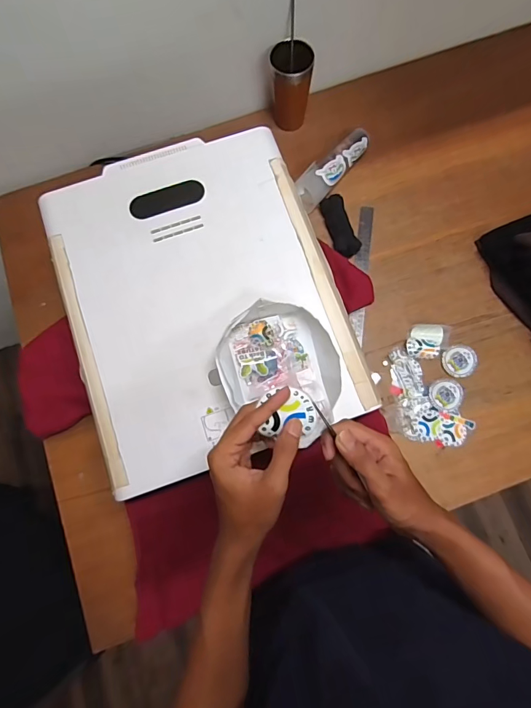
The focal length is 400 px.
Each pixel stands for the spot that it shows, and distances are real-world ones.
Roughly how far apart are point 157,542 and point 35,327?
0.477 meters

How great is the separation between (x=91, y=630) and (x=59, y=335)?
51.4 centimetres

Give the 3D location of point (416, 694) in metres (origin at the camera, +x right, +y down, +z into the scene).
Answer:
(0.112, 0.253, 0.301)

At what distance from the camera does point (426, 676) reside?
1.031 feet

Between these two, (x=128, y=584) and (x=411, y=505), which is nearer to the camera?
(x=411, y=505)

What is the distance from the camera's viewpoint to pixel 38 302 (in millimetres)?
805

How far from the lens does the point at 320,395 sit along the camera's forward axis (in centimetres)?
58.1

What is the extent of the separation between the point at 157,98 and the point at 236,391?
30.27 inches

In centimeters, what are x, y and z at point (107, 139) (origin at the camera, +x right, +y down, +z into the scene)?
(-37.0, -50.1, 94.6)

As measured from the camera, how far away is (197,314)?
2.004ft

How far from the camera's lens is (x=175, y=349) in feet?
1.967

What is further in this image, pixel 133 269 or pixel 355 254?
pixel 355 254

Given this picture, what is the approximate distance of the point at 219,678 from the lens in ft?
1.185

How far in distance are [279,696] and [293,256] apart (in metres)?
0.523

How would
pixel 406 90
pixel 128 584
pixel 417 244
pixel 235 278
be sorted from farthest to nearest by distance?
pixel 406 90 > pixel 417 244 > pixel 128 584 > pixel 235 278

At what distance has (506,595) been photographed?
365 mm

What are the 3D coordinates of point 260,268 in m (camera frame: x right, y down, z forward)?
(-0.008, -0.131, 0.624)

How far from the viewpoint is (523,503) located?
143.4 cm

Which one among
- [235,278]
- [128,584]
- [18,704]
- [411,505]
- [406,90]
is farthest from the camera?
[18,704]

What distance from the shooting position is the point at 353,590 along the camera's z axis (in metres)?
0.441

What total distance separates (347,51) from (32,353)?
93.8 centimetres

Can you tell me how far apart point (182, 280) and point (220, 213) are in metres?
0.125

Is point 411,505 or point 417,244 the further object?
point 417,244
